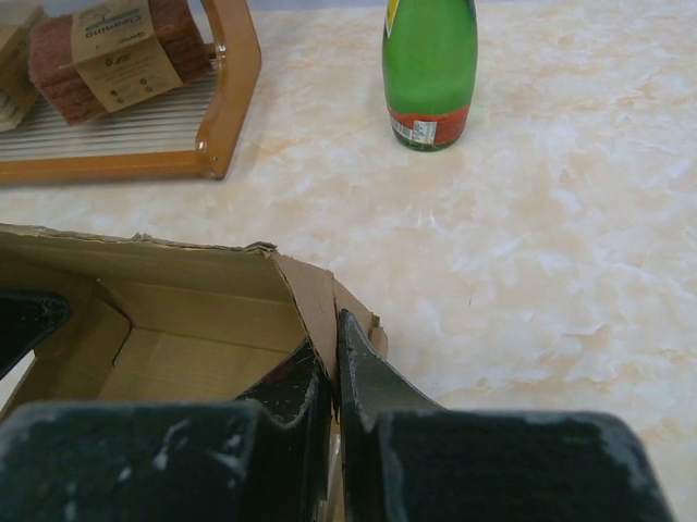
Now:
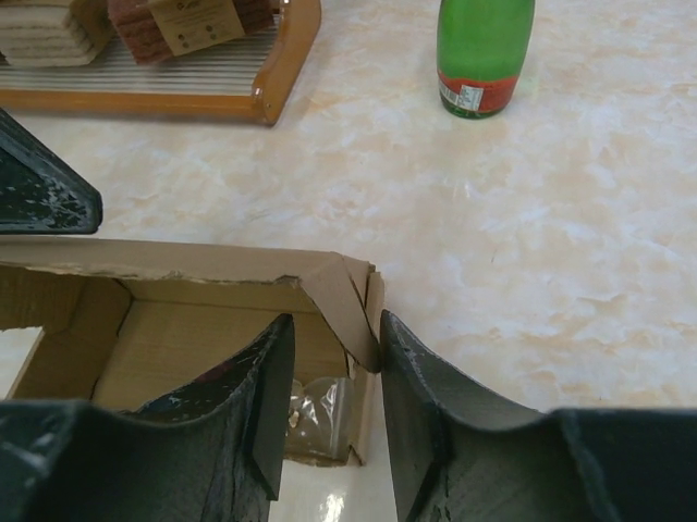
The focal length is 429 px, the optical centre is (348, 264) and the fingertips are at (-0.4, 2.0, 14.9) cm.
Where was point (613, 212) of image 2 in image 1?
[583, 237]
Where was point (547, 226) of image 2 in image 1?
[520, 259]
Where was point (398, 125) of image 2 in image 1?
[353, 165]
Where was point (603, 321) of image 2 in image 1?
[592, 357]
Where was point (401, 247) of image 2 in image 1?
[373, 299]
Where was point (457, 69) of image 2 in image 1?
[408, 104]
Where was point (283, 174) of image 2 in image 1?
[239, 230]
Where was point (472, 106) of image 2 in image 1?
[426, 139]
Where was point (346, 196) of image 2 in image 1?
[309, 248]
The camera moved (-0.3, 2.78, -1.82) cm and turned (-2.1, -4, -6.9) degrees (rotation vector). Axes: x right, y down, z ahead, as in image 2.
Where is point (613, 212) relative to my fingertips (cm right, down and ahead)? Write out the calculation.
In image 1: (583, 237)
Lens distortion: small
Corrected for the turn = (583, 237) rotated by (2.1, 4, 6.9) degrees = (627, 251)
Disparity in y = 251 - 212 = 39 px
Pixels from centre = 251 - 264 = -13 px
Depth = (focal length * move down - pixels from centre * move ahead) / disparity = (429 * 2.78 - (-13) * (-1.82)) / 39 = (1192.62 - 23.66) / 39 = 1168.96 / 39 = 30.0 cm
Right of the camera ~ 18.8 cm
Down from the camera ~ -3.7 cm
Offset = (right, down, depth) - fingertips = (18.8, -3.7, 30.0) - (-0.4, 2.0, 14.9) = (19.2, -5.7, 15.1) cm
Would closing now pinch that exact spot? no
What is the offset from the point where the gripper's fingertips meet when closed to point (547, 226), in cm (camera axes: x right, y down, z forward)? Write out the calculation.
In image 1: (520, 259)
Lens distortion: small
Corrected for the turn = (520, 259) rotated by (2.1, 4, 6.9) degrees = (556, 266)
Disparity in y = 266 - 226 = 40 px
Pixels from centre = 266 - 264 = 2 px
Depth = (focal length * move down - pixels from centre * move ahead) / disparity = (429 * 2.78 - 2 * (-1.82)) / 40 = (1192.62 - (-3.64)) / 40 = 1196.26 / 40 = 29.9 cm
Right of the camera = (x - centre x) * depth / focal length = (547 - 348) * 29.9 / 429 = 13.9 cm
Down from the camera = (y - centre y) * depth / focal length = (226 - 264) * 29.9 / 429 = -2.6 cm
Offset = (right, down, depth) - fingertips = (13.9, -2.6, 29.9) - (-0.4, 2.0, 14.9) = (14.3, -4.6, 15.0) cm
Would closing now pinch that exact spot? no
